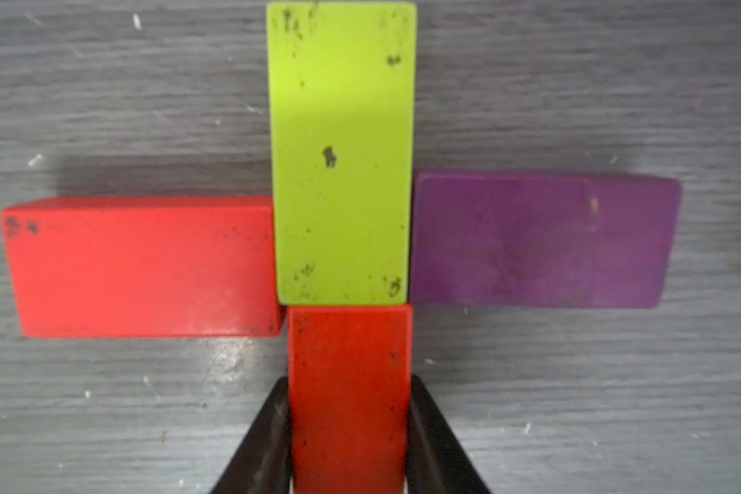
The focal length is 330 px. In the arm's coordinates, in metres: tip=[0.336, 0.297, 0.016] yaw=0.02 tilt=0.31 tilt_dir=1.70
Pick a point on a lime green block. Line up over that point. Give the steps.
Lime green block: at (363, 228)
Going straight down, the gripper lands at: (355, 391)
Error right in the image ≈ 0.002 m
Error up in the image ≈ 0.048 m
Image right, in the arm's axes = (cos(yaw), sin(yaw)) = (cos(0.02), sin(0.02)) = (1.000, 0.020)
Image up, in the arm's axes = (-sin(yaw), cos(yaw)) = (-0.020, 1.000)
Move = error right × image right + error up × image up = 0.002 × (1.000, 0.020) + 0.048 × (-0.020, 1.000) = (0.001, 0.048) m
New position = tip + move = (0.336, 0.297) + (0.001, 0.048) = (0.337, 0.345) m
Distance to move = √(0.001² + 0.048²) = 0.048 m
Already lined up (within 0.02 m)? 0.048 ≥ 0.02, so no
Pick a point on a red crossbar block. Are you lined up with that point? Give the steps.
Red crossbar block: at (120, 267)
Going straight down, the gripper lands at: (355, 391)
Error right in the image ≈ -0.052 m
Error up in the image ≈ 0.039 m
Image right, in the arm's axes = (cos(yaw), sin(yaw)) = (cos(0.02), sin(0.02)) = (1.000, 0.020)
Image up, in the arm's axes = (-sin(yaw), cos(yaw)) = (-0.020, 1.000)
Move = error right × image right + error up × image up = -0.052 × (1.000, 0.020) + 0.039 × (-0.020, 1.000) = (-0.053, 0.038) m
New position = tip + move = (0.336, 0.297) + (-0.053, 0.038) = (0.283, 0.335) m
Distance to move = √((-0.053)² + 0.038²) = 0.065 m
Lined up (within 0.02 m)? 0.065 ≥ 0.02, so no
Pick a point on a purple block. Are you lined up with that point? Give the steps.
Purple block: at (552, 240)
Going straight down, the gripper lands at: (355, 391)
Error right in the image ≈ 0.044 m
Error up in the image ≈ 0.045 m
Image right, in the arm's axes = (cos(yaw), sin(yaw)) = (cos(0.02), sin(0.02)) = (1.000, 0.020)
Image up, in the arm's axes = (-sin(yaw), cos(yaw)) = (-0.020, 1.000)
Move = error right × image right + error up × image up = 0.044 × (1.000, 0.020) + 0.045 × (-0.020, 1.000) = (0.043, 0.046) m
New position = tip + move = (0.336, 0.297) + (0.043, 0.046) = (0.379, 0.343) m
Distance to move = √(0.043² + 0.046²) = 0.063 m
Lined up (within 0.02 m)? 0.063 ≥ 0.02, so no
